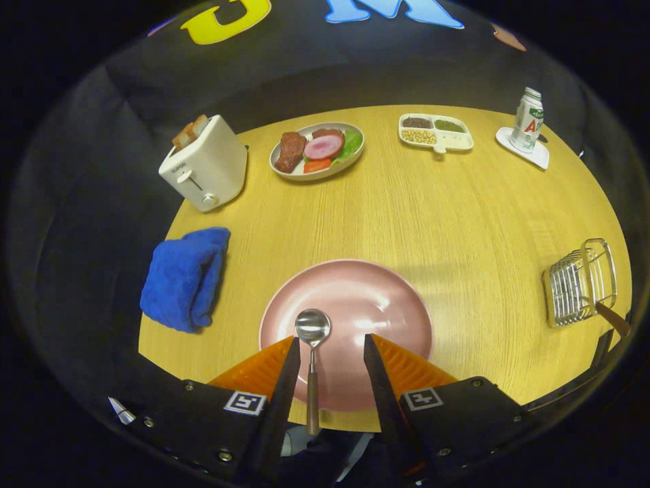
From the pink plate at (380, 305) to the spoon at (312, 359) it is 11.0 cm.
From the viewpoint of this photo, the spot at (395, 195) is 33.2 cm away.
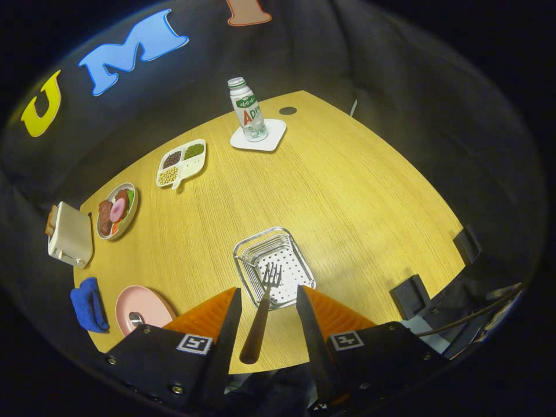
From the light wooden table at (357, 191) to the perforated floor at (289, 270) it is 20.7 cm.
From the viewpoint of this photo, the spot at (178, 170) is 44.8 cm away.
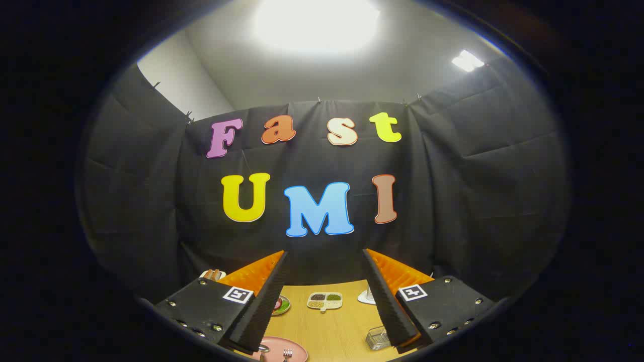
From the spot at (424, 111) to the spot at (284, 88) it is 158.3 cm.
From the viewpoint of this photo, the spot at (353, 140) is 88.7 cm away.
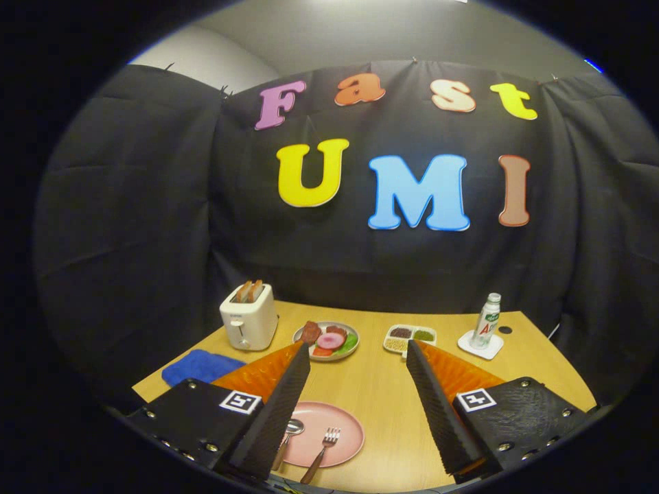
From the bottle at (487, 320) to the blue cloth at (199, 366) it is 73.7 cm.
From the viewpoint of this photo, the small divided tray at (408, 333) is 62.6 cm away.
